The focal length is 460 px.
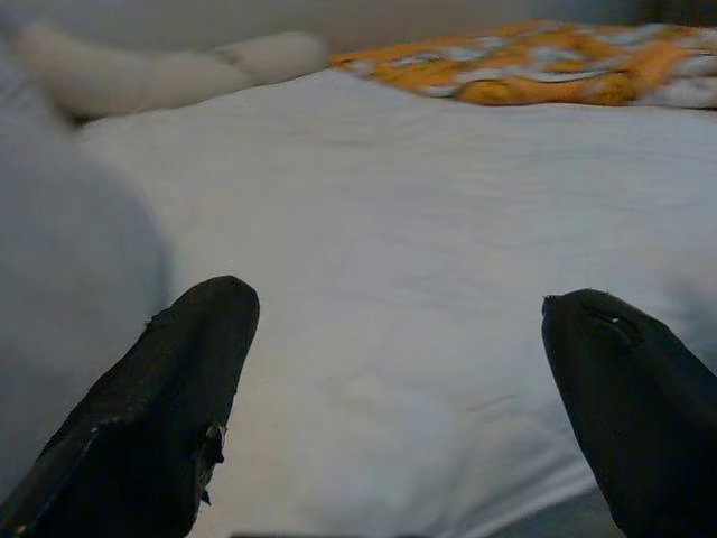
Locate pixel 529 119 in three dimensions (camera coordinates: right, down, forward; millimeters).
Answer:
(303, -273, 840)

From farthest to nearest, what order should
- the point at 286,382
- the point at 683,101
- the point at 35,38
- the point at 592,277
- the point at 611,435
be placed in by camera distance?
the point at 35,38, the point at 683,101, the point at 592,277, the point at 286,382, the point at 611,435

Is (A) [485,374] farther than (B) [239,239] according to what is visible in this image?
No

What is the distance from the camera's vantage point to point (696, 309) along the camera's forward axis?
17.19 inches

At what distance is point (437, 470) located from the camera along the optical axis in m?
0.332

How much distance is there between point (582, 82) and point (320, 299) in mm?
717

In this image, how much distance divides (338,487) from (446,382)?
0.383 ft

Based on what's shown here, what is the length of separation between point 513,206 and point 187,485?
56.7cm

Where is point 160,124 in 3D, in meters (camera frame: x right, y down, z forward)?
(-0.439, -0.308, 0.981)

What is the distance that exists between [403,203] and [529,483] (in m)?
0.369

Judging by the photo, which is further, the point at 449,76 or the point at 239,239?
the point at 449,76

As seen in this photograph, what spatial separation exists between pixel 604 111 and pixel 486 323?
2.069 feet

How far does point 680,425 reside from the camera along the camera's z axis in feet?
0.199

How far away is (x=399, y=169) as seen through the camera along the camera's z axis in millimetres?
707

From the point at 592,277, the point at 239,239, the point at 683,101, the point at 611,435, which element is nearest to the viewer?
the point at 611,435

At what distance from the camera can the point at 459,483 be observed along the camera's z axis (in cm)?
33.4

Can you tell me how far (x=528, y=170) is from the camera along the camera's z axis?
2.183ft

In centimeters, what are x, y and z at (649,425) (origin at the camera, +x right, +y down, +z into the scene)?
(4.1, 2.3, 6.6)

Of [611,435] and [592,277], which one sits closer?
[611,435]

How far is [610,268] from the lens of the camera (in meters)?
0.470

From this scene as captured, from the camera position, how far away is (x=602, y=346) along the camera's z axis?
0.078 meters

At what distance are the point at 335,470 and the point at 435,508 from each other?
0.077 m

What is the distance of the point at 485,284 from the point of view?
46.1 centimetres
